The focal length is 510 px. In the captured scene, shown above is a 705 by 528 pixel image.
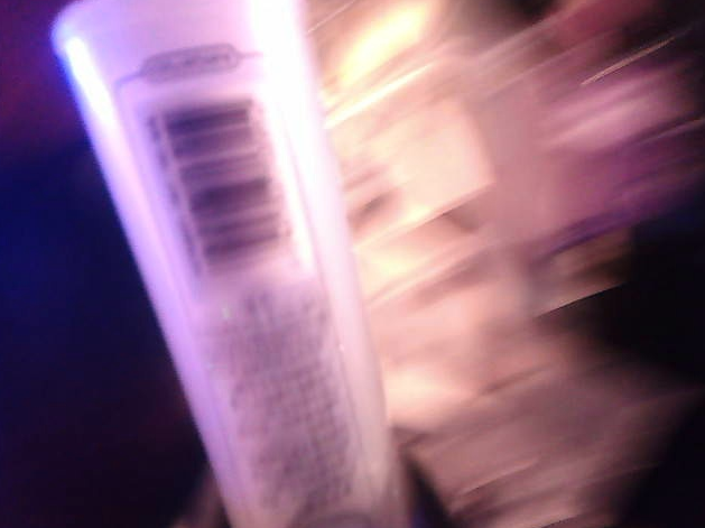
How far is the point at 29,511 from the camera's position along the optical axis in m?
0.20

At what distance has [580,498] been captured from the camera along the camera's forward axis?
8.07 inches

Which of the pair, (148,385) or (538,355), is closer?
(148,385)

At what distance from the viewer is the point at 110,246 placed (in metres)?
0.22

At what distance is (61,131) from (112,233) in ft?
0.15

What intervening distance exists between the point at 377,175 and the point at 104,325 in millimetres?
135

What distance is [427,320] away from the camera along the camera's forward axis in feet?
0.74

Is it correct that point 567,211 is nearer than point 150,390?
No

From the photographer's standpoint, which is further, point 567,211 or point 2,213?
point 567,211

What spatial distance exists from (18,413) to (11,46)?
14.7 cm

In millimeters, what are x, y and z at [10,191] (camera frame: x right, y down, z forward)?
(-136, -29, 205)

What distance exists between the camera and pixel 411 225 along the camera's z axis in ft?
0.77

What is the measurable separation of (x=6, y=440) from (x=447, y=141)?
226 millimetres

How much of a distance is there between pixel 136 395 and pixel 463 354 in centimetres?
14.8

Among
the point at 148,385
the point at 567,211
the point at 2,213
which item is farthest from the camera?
the point at 567,211

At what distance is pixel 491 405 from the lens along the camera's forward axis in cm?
24.2

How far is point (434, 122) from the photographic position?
24.6 cm

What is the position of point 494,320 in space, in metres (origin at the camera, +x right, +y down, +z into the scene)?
(0.071, 0.028, 0.252)

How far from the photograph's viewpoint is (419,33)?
24.2 centimetres

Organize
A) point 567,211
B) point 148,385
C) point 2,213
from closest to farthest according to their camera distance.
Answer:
point 2,213, point 148,385, point 567,211

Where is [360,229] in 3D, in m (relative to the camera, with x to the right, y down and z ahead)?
(0.003, -0.015, 0.219)

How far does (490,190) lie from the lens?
26.3 centimetres
